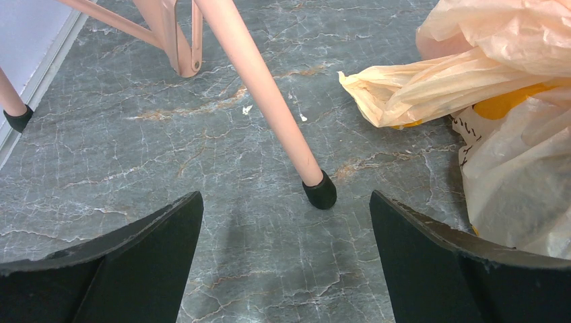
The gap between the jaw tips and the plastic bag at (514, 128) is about 12 cm.
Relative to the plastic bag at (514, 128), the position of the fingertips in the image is lower.
